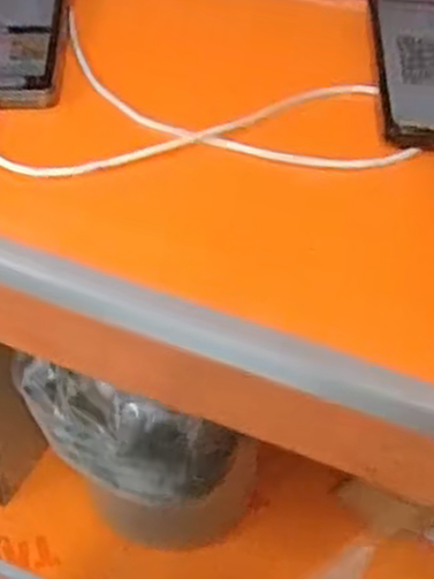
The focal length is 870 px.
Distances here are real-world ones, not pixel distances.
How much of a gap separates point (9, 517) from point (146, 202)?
742 millimetres

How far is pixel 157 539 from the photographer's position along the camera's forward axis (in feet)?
3.470

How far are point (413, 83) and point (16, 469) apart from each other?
775 mm

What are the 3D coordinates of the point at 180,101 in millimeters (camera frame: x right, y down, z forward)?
(-22, -112, 539)

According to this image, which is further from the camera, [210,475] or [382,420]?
[210,475]

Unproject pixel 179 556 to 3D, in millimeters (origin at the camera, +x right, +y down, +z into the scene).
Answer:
(-48, 334, 1067)

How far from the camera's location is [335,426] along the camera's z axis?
398 mm

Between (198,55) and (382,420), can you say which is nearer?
(382,420)

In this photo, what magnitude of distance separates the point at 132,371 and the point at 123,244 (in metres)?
0.065

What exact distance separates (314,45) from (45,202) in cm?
23.0

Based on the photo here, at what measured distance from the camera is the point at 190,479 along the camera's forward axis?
2.753 feet

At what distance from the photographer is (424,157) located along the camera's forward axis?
1.548 ft

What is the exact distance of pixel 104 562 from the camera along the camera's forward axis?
3.427 ft

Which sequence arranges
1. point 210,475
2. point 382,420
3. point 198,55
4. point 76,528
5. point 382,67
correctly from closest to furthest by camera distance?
point 382,420 < point 382,67 < point 198,55 < point 210,475 < point 76,528

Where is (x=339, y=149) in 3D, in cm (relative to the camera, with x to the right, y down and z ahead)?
(6.5, -7.4, 48.0)

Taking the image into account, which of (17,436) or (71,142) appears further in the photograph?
(17,436)

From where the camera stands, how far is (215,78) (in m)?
0.562

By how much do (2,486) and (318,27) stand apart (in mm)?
710

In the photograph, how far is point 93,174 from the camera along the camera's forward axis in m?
0.465

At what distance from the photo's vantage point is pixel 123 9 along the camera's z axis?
0.595 m

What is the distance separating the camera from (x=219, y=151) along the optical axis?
0.480 metres

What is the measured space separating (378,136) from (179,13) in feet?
0.627

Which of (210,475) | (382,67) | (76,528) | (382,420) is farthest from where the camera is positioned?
(76,528)
